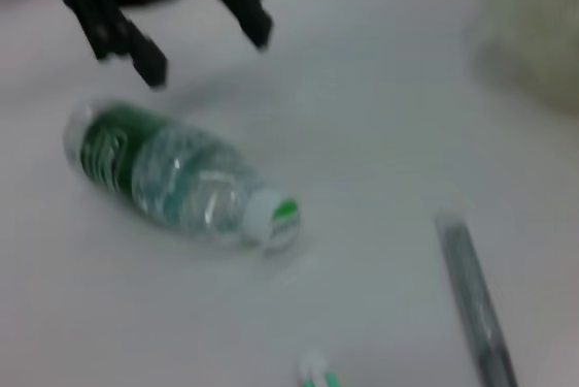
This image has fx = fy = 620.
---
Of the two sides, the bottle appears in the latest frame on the left.
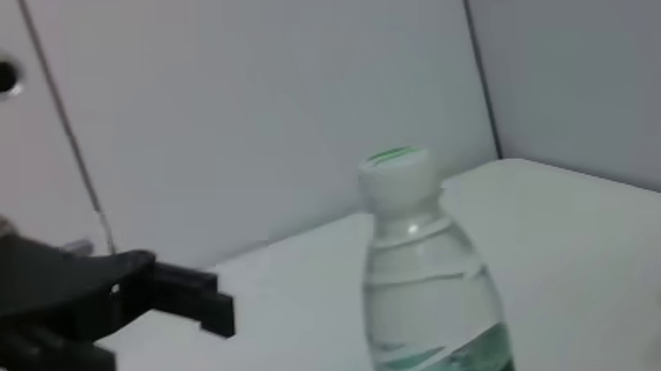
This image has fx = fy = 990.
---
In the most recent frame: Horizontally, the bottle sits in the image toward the right.
